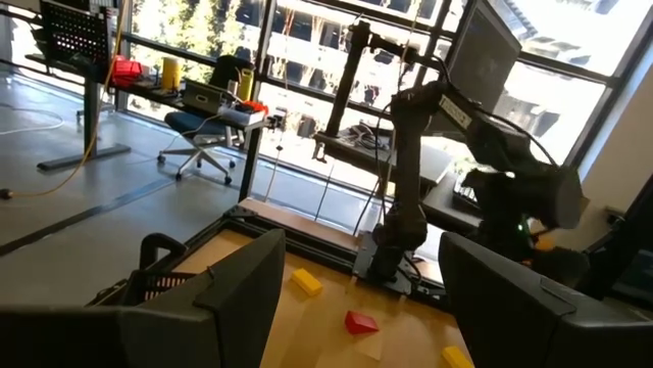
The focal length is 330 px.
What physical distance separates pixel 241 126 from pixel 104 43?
983 millimetres

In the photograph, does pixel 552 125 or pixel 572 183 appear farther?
pixel 552 125

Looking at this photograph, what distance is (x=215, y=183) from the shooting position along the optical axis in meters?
3.048

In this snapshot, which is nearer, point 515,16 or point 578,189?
point 578,189

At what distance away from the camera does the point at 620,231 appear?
0.568m

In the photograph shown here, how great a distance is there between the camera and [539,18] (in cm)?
291.6

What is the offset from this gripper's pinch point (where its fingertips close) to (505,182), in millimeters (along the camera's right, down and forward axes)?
(240, -26, 357)

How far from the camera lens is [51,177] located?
2404 mm

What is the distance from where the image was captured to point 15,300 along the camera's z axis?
1432mm

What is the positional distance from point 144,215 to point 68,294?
82.4 centimetres

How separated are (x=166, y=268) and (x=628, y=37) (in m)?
3.889

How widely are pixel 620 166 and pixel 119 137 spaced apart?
4.730 m

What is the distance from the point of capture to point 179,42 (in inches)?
137.65

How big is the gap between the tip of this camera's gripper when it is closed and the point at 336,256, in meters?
0.656

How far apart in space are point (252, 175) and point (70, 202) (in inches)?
47.74

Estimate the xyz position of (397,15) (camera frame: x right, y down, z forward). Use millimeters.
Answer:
(634, -1597, 3063)

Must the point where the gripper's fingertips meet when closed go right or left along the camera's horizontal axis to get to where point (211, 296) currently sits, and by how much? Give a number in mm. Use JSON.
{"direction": "left", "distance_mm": 32}

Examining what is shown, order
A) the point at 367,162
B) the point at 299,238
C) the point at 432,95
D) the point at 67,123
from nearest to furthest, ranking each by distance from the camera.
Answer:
the point at 432,95, the point at 299,238, the point at 367,162, the point at 67,123

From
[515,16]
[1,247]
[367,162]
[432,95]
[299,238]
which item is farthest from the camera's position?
[515,16]

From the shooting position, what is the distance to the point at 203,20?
337.8 centimetres

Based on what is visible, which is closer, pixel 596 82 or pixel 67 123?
pixel 596 82

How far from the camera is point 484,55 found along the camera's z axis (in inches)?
40.03

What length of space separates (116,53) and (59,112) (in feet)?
6.647

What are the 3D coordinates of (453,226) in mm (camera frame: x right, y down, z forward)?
(394, 125, 1046)

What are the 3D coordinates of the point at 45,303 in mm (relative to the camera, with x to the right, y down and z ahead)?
(-1270, 518, 1459)

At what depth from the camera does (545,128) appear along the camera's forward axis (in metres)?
3.228

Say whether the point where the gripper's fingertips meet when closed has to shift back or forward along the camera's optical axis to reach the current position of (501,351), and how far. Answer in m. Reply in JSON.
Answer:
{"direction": "back", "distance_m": 0.038}
